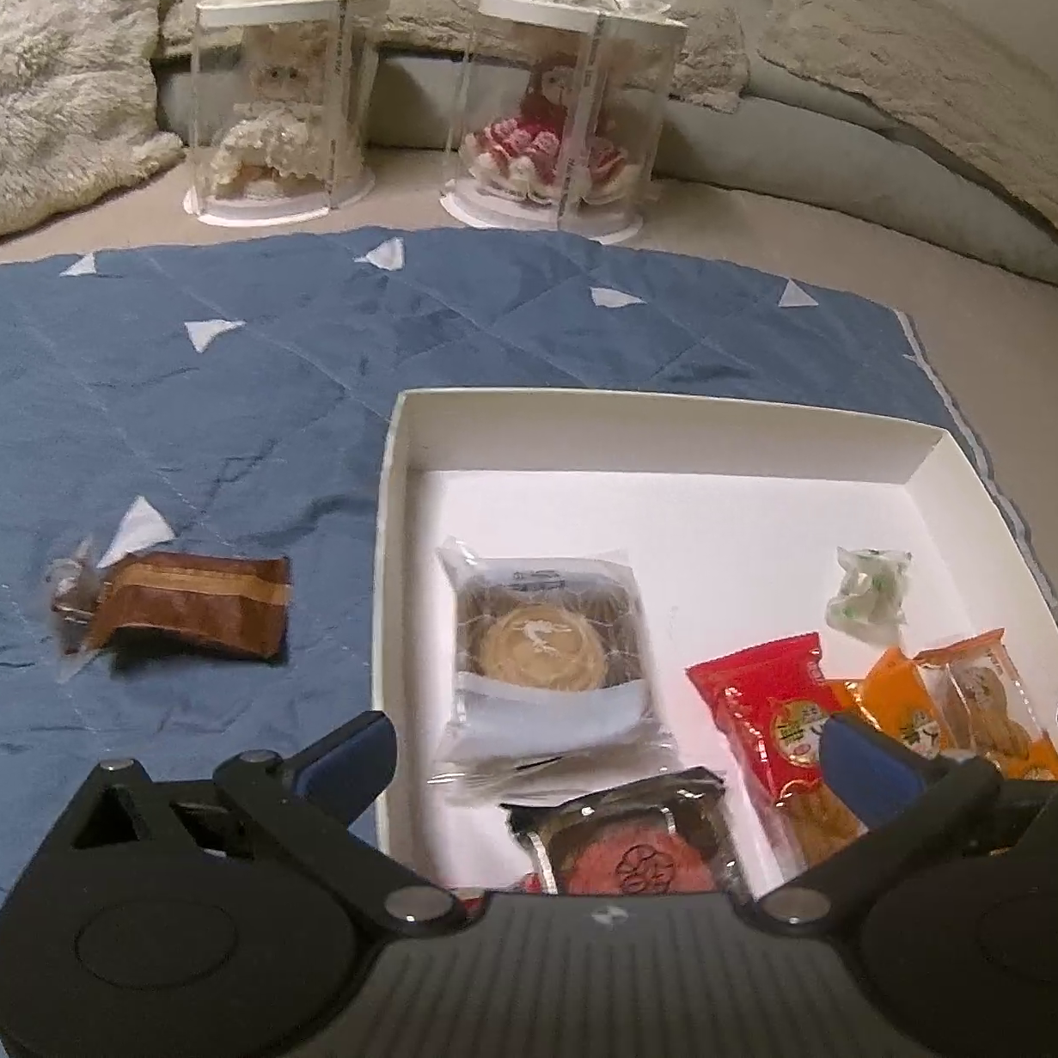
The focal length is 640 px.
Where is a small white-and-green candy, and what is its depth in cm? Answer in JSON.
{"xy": [868, 595], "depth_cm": 30.7}
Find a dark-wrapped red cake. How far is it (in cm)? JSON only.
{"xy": [636, 844], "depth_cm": 19.9}
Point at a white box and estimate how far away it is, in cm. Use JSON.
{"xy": [965, 525], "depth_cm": 34.4}
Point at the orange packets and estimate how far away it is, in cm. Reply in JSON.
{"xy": [954, 698], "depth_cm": 26.0}
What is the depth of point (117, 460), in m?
0.264
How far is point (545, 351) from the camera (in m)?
0.374
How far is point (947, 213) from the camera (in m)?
0.751
